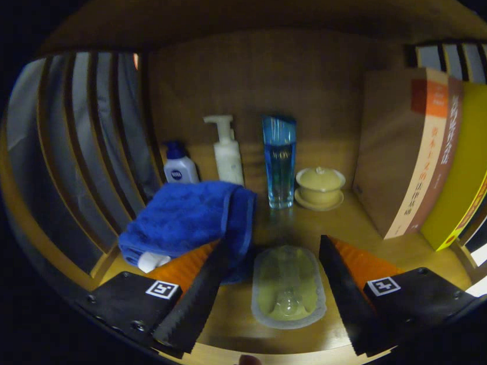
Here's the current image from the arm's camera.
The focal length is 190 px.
[request] Quick one: tapping the lotion pump to move it nearer the lidded cup. right or left side, as seen in the image?
[reply] Left
[request] Which of the image's two halves, right or left, should you print if you want the lidded cup out of the print?
[reply] Left
